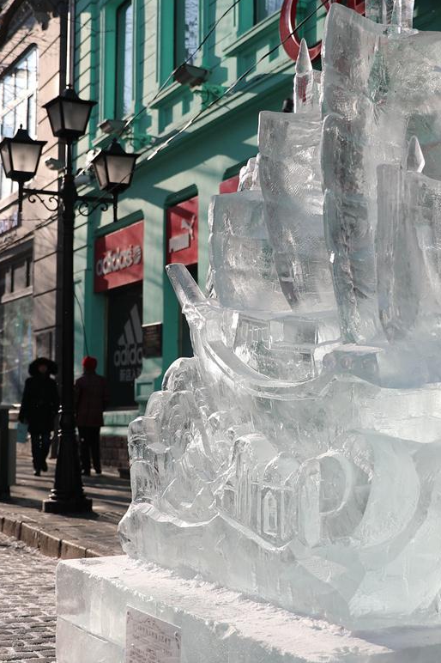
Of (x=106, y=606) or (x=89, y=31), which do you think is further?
(x=89, y=31)

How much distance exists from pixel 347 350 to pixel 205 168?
396 inches

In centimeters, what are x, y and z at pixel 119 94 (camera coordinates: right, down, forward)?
(-165, -389, 1496)

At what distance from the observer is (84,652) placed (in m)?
3.41

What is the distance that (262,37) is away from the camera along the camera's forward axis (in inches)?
435

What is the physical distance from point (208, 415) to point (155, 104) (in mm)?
10806

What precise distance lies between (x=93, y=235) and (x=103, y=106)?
6.99ft

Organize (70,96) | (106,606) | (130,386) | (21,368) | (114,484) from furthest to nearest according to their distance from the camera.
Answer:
(21,368)
(130,386)
(114,484)
(70,96)
(106,606)

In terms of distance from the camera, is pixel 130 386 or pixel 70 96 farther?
pixel 130 386

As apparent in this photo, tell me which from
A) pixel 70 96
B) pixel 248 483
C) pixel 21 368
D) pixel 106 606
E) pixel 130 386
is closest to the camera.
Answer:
pixel 248 483

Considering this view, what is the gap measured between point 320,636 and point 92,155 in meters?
13.3

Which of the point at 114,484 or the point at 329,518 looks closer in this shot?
the point at 329,518

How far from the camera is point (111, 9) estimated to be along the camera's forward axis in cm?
1525

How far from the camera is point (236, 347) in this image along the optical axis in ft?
10.4

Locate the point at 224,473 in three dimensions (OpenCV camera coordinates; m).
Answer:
(0.01, 0.45, 2.88)

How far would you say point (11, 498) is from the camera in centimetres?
1021

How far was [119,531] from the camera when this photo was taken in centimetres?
353

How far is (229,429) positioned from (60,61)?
14786mm

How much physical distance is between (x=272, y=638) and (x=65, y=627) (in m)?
1.50

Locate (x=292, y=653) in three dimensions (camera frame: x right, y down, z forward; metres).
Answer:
(0.17, 0.78, 2.19)

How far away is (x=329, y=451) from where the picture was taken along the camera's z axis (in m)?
2.40

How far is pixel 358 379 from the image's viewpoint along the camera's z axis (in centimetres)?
250

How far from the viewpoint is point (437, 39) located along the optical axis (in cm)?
263
